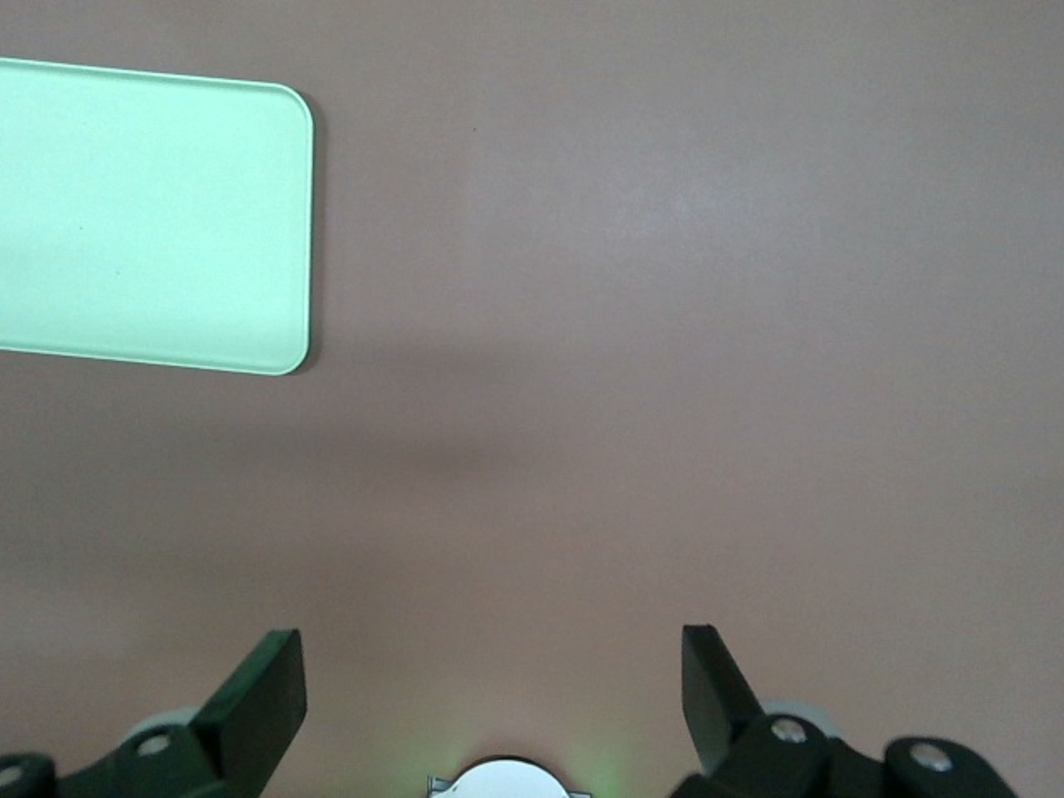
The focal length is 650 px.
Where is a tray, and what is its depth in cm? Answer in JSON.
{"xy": [157, 190], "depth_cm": 59.9}
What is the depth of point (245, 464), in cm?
65.2
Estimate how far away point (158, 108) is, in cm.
58.4
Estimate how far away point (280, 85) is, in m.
0.575
